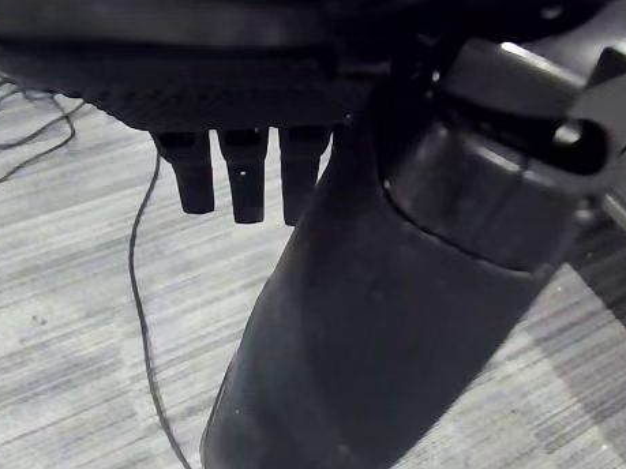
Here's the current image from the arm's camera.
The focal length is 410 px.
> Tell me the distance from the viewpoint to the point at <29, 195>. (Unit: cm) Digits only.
74.6
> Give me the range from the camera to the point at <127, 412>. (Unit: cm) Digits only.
57.9
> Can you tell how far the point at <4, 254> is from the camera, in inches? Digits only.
26.6
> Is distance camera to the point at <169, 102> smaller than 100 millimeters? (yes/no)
Yes.
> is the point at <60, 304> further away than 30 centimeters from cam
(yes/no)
Yes.
